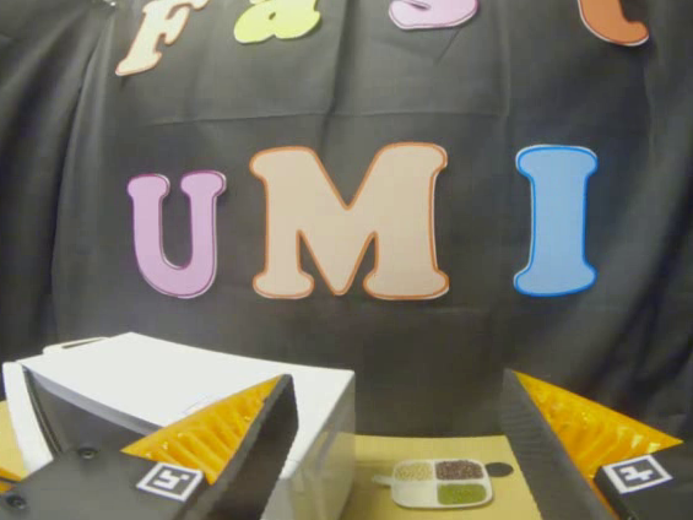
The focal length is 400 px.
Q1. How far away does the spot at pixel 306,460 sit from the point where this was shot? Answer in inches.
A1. Estimated at 13.6 inches.

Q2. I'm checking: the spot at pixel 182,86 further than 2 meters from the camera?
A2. no

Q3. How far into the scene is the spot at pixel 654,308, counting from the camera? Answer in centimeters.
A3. That's 61.5 centimeters.

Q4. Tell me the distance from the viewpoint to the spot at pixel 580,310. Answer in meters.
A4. The spot at pixel 580,310 sits about 0.652 meters away.

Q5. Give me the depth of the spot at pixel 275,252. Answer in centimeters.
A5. Roughly 78.1 centimeters from the viewpoint.

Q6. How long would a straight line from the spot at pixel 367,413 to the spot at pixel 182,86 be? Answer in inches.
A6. It comes to 38.1 inches.

